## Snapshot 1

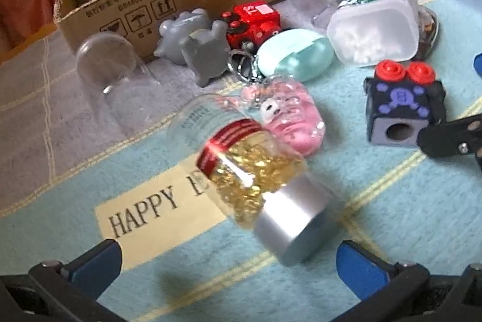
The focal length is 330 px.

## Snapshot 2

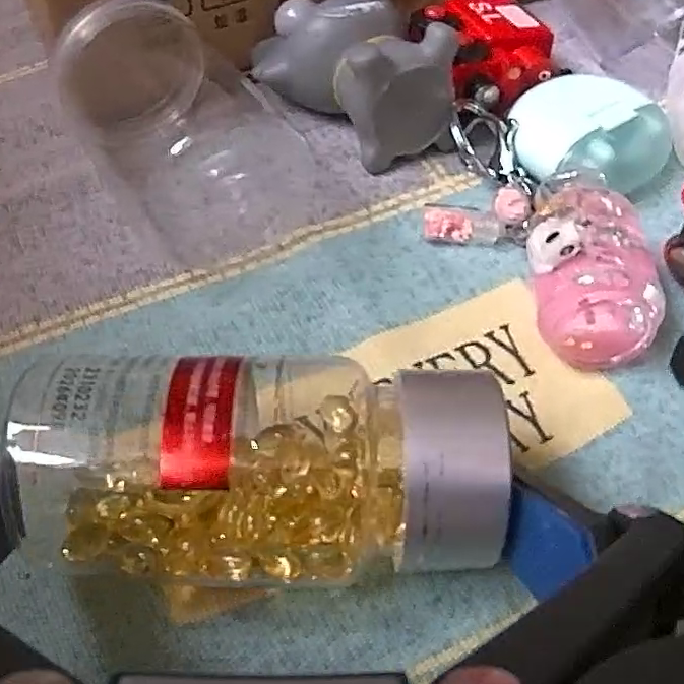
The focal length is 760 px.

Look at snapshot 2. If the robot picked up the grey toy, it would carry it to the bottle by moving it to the left in the frame.
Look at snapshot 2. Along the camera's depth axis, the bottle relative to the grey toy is closer.
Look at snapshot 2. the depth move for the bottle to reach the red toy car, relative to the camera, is farther
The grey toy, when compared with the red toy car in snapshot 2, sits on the left.
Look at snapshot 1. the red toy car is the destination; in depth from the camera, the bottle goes farther
